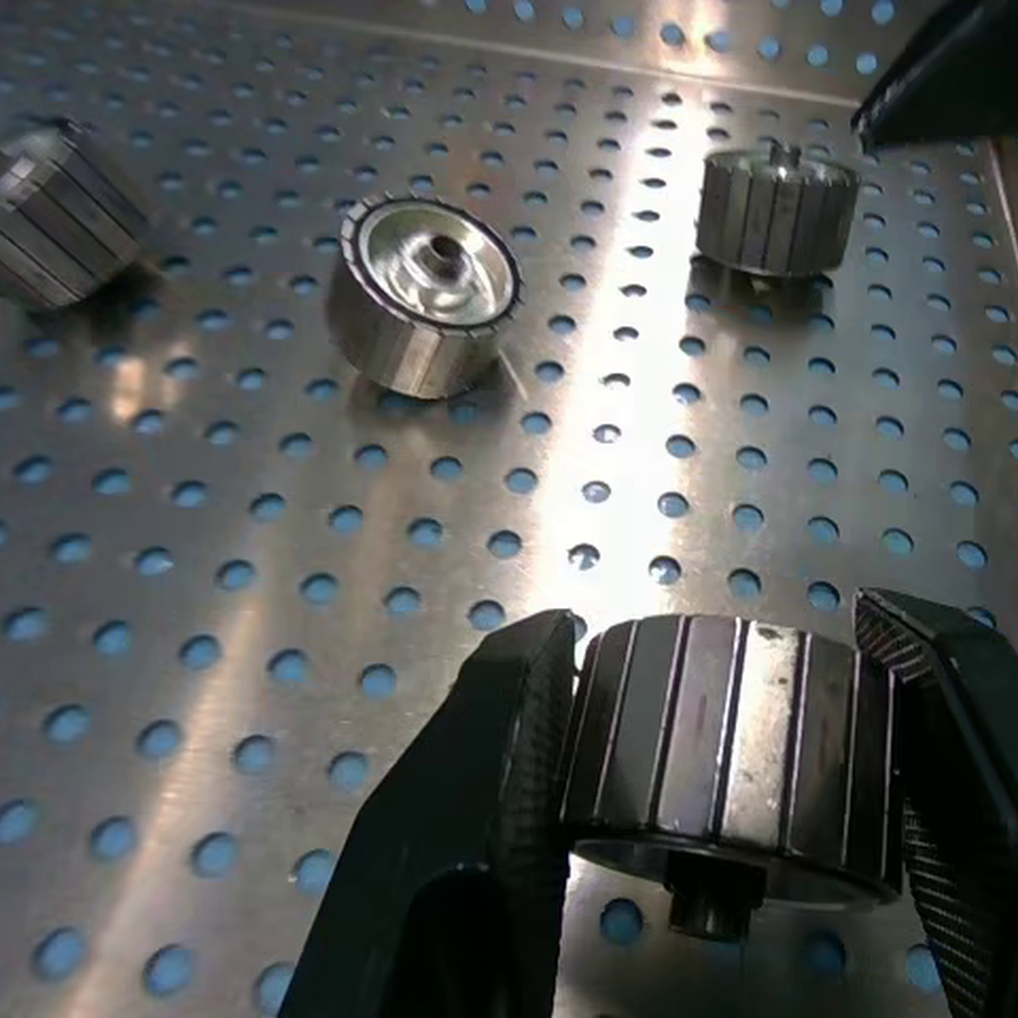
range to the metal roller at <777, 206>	208 mm
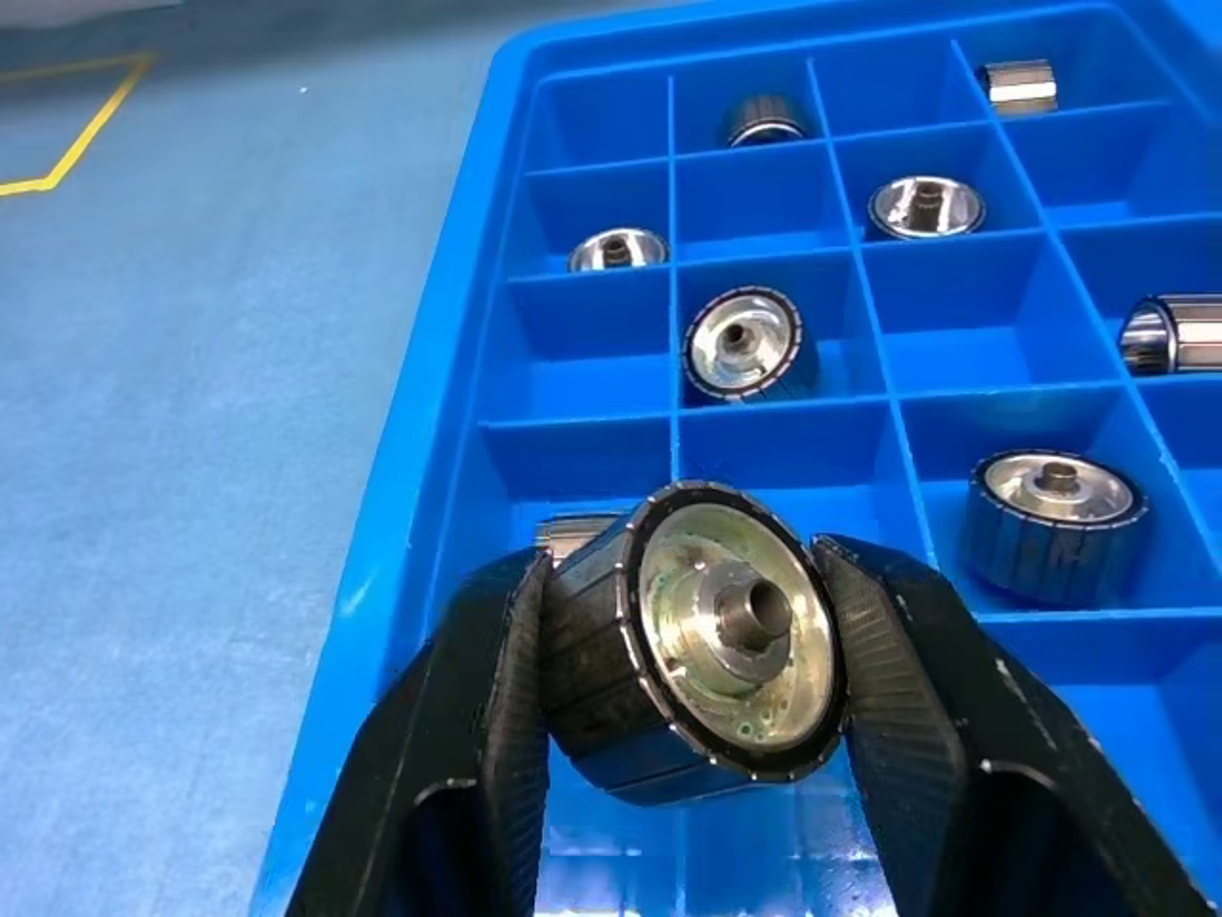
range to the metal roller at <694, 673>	85 mm
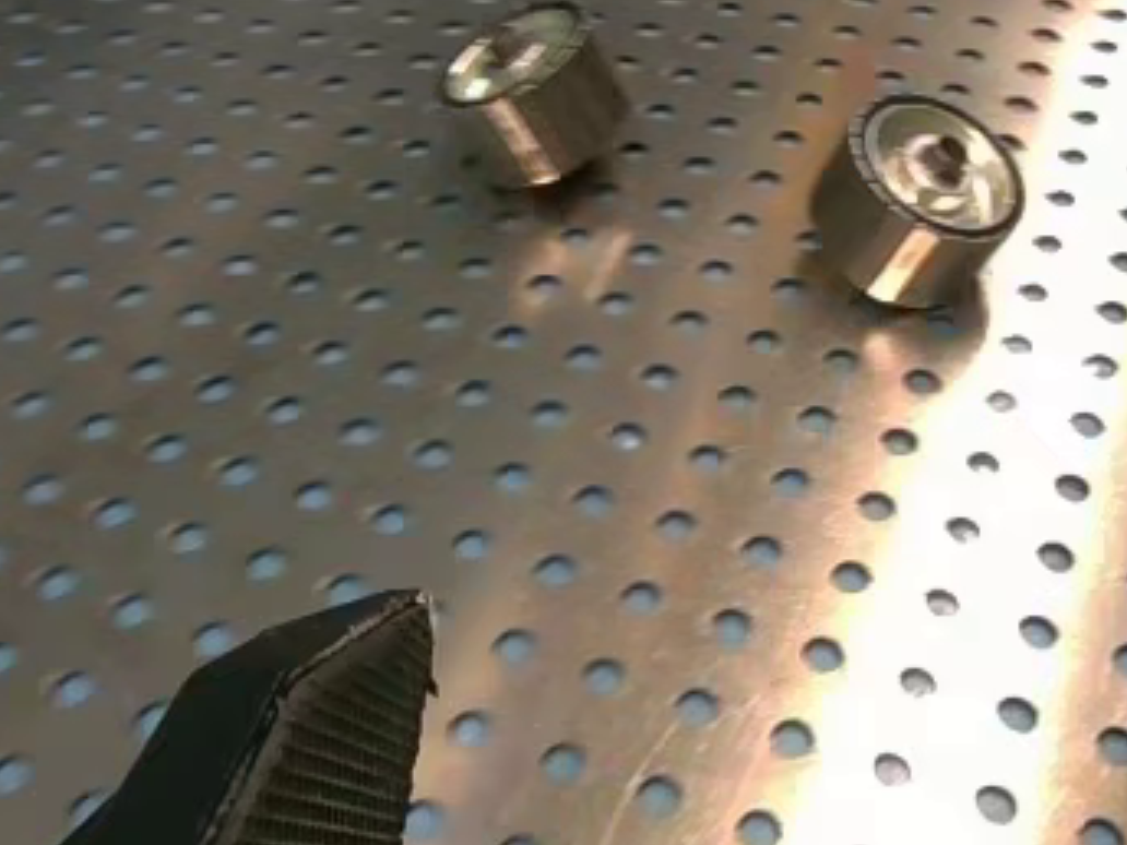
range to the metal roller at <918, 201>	262 mm
